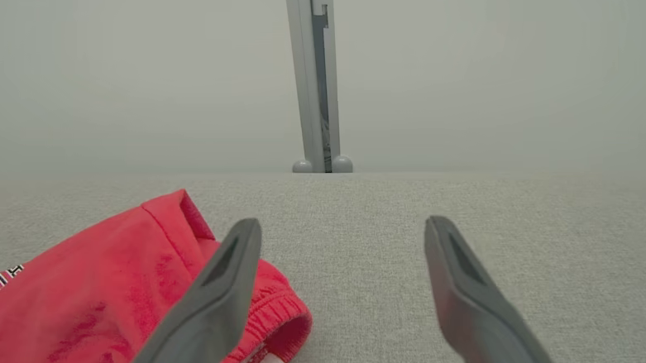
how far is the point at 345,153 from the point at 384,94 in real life 132 mm
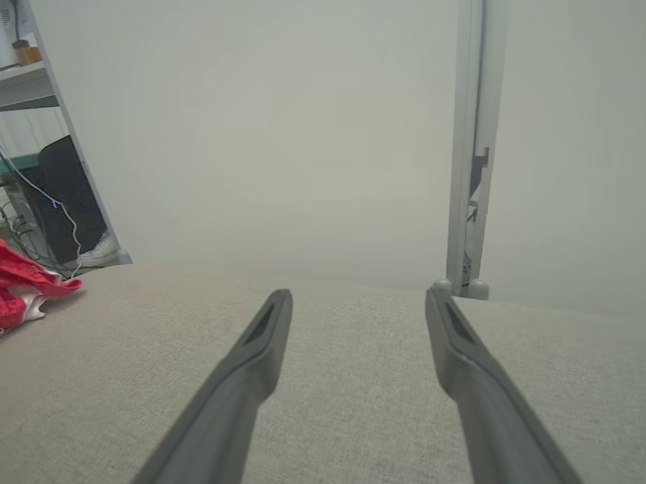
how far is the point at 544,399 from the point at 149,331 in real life 386 mm
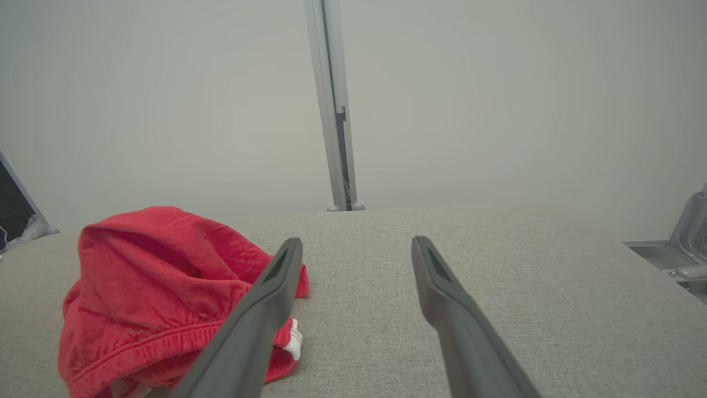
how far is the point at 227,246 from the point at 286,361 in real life 100 mm
